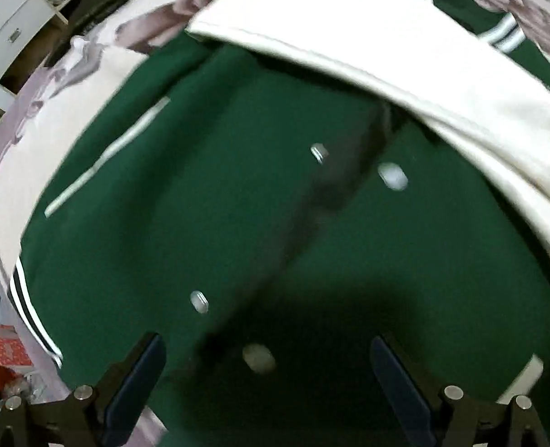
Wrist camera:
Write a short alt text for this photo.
A dark green garment with white trim and snap buttons lies spread out in front of two dark gripper fingers.
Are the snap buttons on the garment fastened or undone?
Undone
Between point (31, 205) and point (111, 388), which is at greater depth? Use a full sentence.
When point (31, 205) and point (111, 388) are compared by camera distance, the farther is point (31, 205).
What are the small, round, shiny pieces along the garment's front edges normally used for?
Fastening the garment closed
